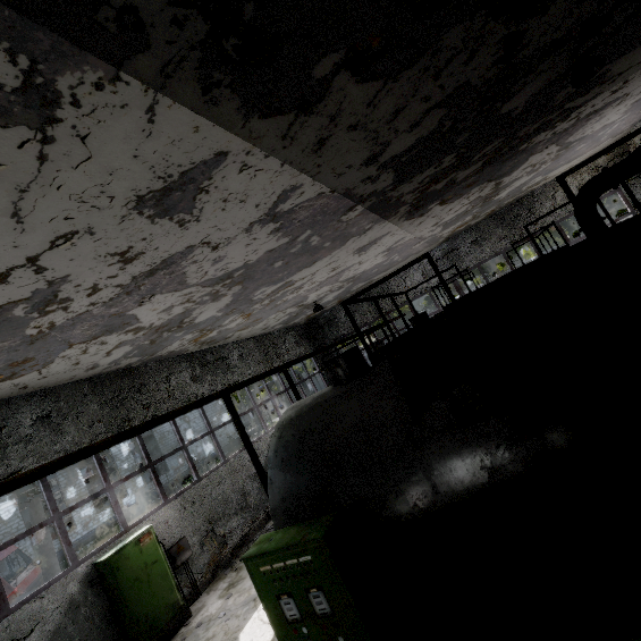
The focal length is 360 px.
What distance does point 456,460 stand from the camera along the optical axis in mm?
4185

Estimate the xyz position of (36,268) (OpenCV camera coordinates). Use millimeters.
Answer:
(-3622, -674, 4676)

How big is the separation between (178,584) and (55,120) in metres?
11.1

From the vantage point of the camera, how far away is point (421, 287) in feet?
65.0

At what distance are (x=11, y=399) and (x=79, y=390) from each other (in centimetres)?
155

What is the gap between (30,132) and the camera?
2.93m

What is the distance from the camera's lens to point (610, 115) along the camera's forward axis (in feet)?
35.9

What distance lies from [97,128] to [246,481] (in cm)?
1292

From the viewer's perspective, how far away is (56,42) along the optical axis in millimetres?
2426

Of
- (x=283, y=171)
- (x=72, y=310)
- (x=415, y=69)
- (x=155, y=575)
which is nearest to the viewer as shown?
(x=415, y=69)

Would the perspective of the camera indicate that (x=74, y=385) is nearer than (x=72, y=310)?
No

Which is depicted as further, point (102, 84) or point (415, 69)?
point (415, 69)

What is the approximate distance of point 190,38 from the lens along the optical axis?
281 centimetres

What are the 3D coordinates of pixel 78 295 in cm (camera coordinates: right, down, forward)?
(-386, -41, 586)

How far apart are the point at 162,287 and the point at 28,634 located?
24.3 feet

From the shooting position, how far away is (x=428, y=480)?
432 cm

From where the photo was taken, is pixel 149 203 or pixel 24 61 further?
pixel 149 203

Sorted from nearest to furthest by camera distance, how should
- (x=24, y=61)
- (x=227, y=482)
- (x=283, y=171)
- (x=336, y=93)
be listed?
(x=24, y=61) < (x=336, y=93) < (x=283, y=171) < (x=227, y=482)

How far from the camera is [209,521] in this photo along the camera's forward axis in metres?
11.7

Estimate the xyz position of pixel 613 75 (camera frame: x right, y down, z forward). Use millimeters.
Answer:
(6568, -5502, 7877)

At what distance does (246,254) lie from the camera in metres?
7.59

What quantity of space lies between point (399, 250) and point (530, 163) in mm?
5414

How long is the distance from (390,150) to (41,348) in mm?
7565
